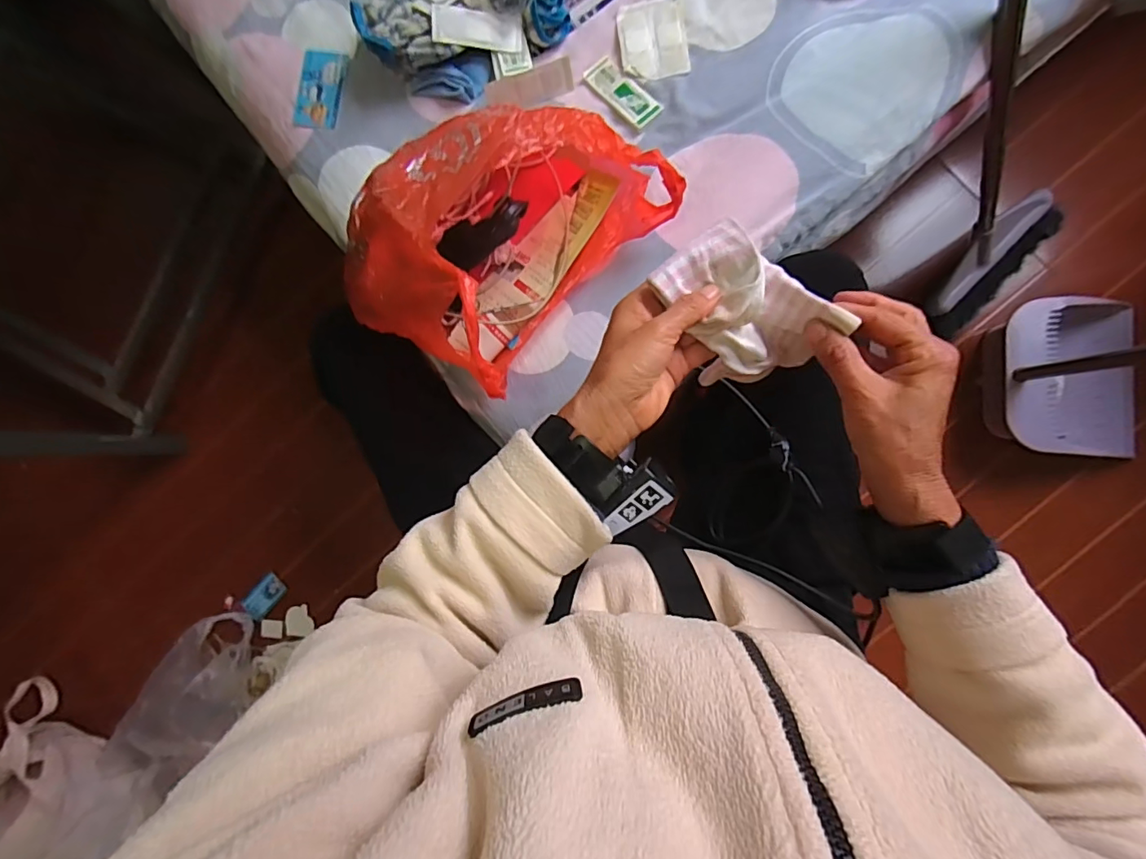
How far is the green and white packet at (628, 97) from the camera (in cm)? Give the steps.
Edges: (592, 66), (652, 121)
Actual span: about 8.4 cm
Apparent span = sqrt((652 - 592)^2 + (121 - 66)^2) = 81 px
Focal length: about 510 px
Distance from the camera = focal length * actual span / apparent span = 510 * 8.4 / 81 = 52.9 cm
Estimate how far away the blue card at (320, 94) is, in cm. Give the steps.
Edges: (327, 50), (312, 129)
Actual span: about 9.0 cm
Apparent span = sqrt((327 - 312)^2 + (129 - 50)^2) = 80 px
Distance from the camera = focal length * actual span / apparent span = 510 * 9.0 / 80 = 57.4 cm
